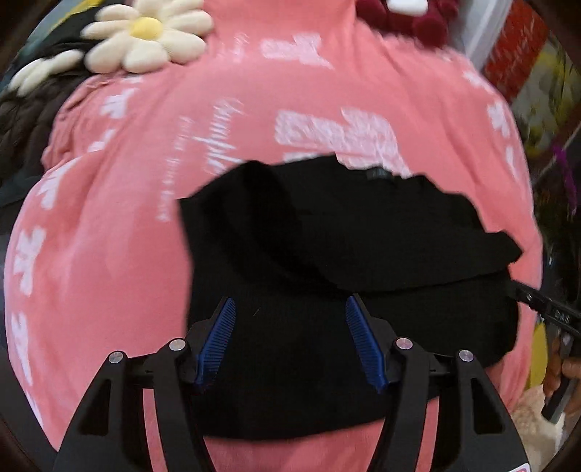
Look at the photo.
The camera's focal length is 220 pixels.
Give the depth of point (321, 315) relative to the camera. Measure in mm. Approx. 159 mm
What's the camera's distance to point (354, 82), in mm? Approx. 468 mm
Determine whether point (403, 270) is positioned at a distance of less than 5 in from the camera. Nope
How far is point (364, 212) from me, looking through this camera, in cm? Approx. 20.5 cm
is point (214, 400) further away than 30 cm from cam Nope
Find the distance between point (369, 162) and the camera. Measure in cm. Approx. 26.1 cm
